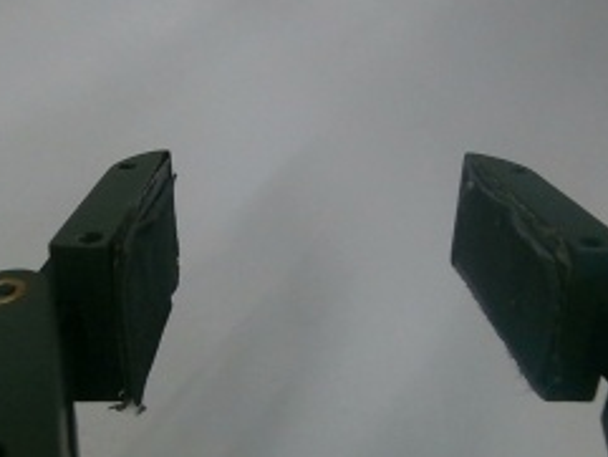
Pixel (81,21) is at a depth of 19.6 cm.
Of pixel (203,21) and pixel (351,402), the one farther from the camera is pixel (203,21).
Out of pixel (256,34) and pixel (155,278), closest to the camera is pixel (155,278).
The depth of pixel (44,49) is 18.9 cm.
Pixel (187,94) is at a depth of 19.1 cm.
